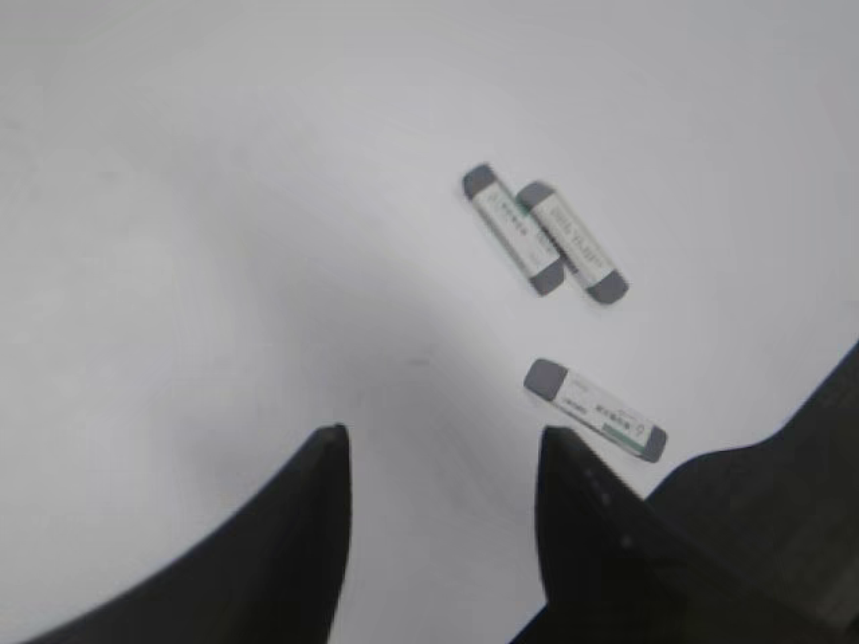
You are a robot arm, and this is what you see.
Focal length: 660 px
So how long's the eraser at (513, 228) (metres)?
0.065

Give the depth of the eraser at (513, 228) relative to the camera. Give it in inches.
11.6

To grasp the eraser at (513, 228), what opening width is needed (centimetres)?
1.8

